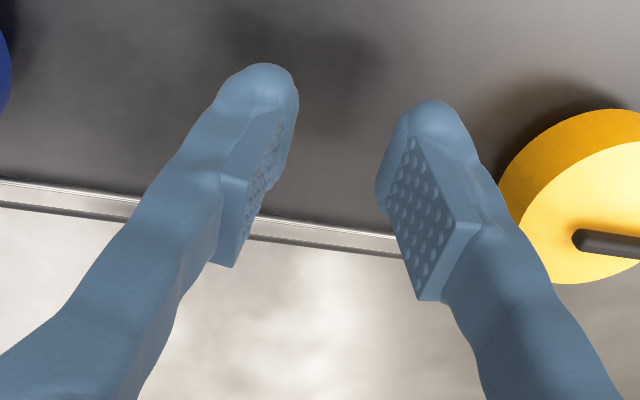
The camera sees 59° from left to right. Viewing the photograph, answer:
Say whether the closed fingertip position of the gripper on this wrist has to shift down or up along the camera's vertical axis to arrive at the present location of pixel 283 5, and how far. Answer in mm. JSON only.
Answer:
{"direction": "up", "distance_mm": 30}

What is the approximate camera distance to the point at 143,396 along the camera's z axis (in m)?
0.243

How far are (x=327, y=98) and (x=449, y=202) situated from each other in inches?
2.18

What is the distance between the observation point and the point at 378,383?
0.263 metres

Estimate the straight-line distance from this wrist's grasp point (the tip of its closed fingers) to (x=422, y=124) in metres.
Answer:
0.022

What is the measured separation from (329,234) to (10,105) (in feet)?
0.305

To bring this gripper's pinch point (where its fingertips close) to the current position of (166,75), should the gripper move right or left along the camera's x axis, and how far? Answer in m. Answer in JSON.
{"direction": "left", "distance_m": 0.042}

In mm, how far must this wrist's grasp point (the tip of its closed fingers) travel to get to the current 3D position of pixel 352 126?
21

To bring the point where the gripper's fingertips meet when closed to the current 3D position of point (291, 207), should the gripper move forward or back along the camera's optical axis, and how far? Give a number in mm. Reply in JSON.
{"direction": "forward", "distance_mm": 35}

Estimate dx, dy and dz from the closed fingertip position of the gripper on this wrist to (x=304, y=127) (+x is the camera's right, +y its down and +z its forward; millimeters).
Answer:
(-9, -5, 18)

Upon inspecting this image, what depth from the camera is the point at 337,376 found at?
254mm

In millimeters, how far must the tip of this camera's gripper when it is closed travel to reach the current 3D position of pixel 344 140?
23

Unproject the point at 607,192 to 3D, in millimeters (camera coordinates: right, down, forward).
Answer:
(73, -2, 143)

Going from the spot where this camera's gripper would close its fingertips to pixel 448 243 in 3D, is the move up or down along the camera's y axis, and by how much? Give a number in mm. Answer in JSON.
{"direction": "down", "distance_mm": 23}

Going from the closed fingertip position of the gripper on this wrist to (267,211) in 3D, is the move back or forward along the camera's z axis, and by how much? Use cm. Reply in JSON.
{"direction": "forward", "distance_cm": 3.5}

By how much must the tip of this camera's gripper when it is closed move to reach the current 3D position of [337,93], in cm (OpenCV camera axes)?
(0.0, -1.3, 1.3)

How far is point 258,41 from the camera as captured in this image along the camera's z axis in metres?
0.136

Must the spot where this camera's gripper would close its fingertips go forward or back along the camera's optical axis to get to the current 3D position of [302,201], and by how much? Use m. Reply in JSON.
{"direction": "forward", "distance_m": 0.034}

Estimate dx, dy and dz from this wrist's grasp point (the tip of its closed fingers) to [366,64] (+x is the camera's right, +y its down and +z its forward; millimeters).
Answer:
(7, -20, 9)
